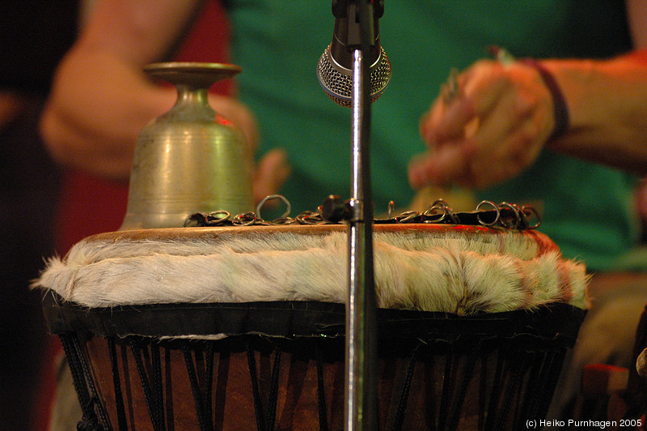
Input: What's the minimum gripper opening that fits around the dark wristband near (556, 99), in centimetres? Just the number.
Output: 1.0
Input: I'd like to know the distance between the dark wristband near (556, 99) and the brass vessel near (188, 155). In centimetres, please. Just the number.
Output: 35.1
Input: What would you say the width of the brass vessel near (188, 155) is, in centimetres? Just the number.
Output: 8.4
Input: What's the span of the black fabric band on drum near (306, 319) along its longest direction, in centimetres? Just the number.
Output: 29.6
